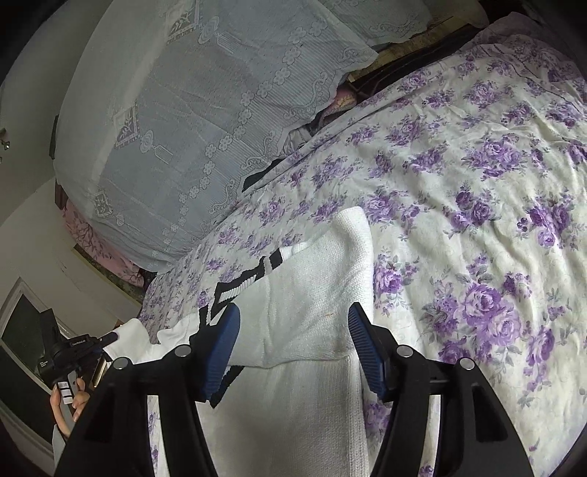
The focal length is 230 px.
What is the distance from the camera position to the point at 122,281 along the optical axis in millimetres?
1437

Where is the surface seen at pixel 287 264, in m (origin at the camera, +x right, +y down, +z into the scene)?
(-0.009, 0.018, 0.268)

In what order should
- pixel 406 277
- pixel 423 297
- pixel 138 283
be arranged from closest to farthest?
pixel 423 297
pixel 406 277
pixel 138 283

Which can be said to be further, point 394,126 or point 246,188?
point 246,188

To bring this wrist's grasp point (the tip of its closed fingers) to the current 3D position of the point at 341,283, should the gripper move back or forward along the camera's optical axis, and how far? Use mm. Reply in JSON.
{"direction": "forward", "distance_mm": 56}

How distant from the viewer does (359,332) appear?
0.324 feet

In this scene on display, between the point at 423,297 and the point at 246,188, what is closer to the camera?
the point at 423,297

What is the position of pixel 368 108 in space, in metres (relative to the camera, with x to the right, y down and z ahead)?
(0.135, -0.260, 0.341)

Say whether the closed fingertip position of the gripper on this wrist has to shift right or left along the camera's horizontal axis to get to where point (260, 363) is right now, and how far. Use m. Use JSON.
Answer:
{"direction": "left", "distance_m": 0.034}

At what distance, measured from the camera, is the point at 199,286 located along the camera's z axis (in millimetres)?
483

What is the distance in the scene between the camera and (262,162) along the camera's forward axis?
664mm

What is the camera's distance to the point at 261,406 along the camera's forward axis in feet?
0.520

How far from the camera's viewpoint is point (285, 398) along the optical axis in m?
0.149

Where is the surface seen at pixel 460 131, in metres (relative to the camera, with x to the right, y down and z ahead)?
(0.201, -0.144, 0.191)

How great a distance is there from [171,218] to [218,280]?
0.544 m

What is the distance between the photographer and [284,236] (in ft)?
1.201

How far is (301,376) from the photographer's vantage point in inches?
6.04

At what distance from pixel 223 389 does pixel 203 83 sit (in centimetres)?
72.5

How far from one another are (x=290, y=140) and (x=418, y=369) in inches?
24.96

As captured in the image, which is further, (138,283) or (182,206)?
(138,283)

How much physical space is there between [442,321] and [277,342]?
143 mm

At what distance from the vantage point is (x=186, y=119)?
0.573m

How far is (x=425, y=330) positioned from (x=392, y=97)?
0.385 metres

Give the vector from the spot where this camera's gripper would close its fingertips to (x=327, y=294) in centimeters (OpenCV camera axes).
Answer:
(2.7, 0.2, 6.4)

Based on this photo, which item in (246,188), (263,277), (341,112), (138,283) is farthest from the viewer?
(138,283)

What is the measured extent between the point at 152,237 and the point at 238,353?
0.928 meters

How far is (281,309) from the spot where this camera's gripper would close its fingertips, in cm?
10.2
